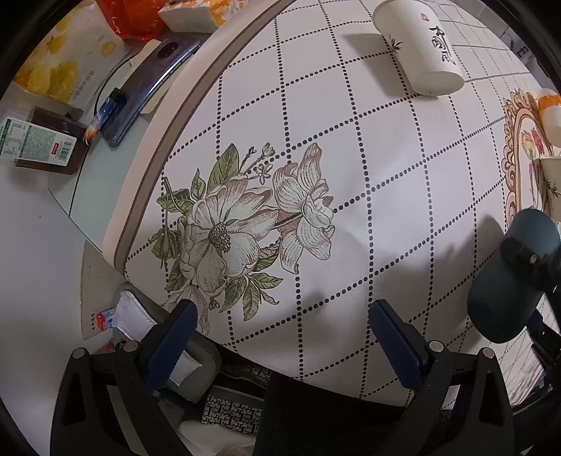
The camera sees the phone @ (151, 85) at a depth of 6.2 in.
Measured point to point, point (207, 391) and the phone @ (151, 85) are 29.9 in apart.
In camera coordinates, the white tablecloth @ (351, 140) has a depth of 5.8 in.
Point (142, 282) and the printed flower @ (242, 224) sit about 4.6 in from each other.
As for point (207, 391) and point (142, 282), the farther away is point (207, 391).
The printed flower @ (242, 224) has a depth from the camera of 6.3 in.
From the lens, point (390, 85) is about 5.4 in away.
Point (402, 192) appears at a camera distance of 5.7 in.
